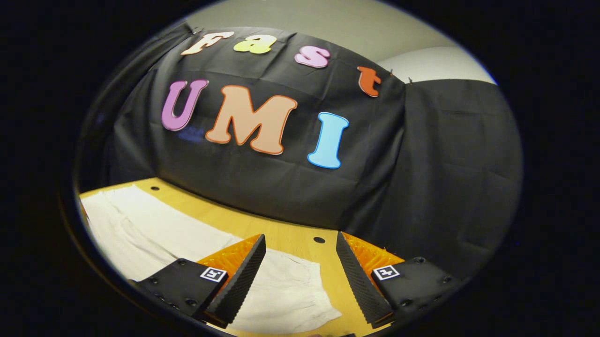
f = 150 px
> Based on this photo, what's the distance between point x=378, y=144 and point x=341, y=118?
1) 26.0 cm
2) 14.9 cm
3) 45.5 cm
1
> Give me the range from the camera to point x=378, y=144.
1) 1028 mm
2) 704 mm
2
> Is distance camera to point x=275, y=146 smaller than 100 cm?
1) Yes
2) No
1
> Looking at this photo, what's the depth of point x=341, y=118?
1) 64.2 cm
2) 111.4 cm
1
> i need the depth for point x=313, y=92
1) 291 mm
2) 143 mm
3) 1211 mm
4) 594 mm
4
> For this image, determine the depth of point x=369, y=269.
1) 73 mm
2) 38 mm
1
